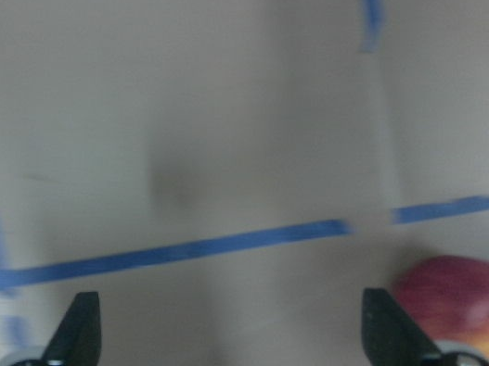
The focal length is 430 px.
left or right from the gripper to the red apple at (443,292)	right
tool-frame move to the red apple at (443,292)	right by 5.1 inches; down by 1.4 inches; forward by 3.2 inches
